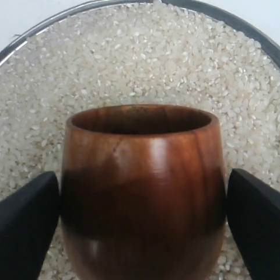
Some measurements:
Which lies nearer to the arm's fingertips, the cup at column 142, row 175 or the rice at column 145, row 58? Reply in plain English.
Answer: Relative to the fingertips, the closer of the cup at column 142, row 175 and the rice at column 145, row 58 is the cup.
